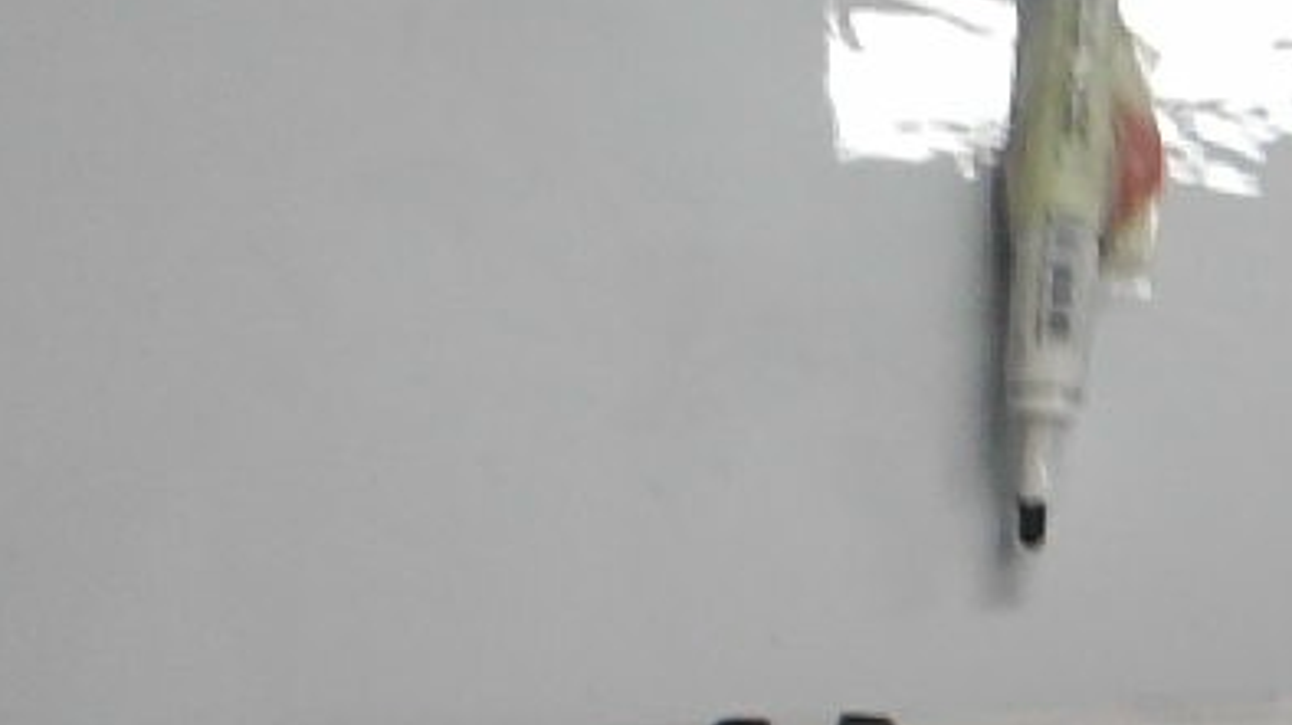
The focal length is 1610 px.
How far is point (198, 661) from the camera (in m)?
0.286
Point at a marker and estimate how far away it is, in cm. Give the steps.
Location: (1064, 142)
Edges: (1007, 160), (1115, 169)
Size in pixels = sqrt((1115 - 1007)^2 + (169 - 160)^2) = 108 px
Real size ≈ 1.9 cm
Depth = focal length * real size / size in pixels = 1610 * 1.9 / 108 = 28.3 cm
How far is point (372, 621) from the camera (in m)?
0.288
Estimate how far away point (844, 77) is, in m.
0.319
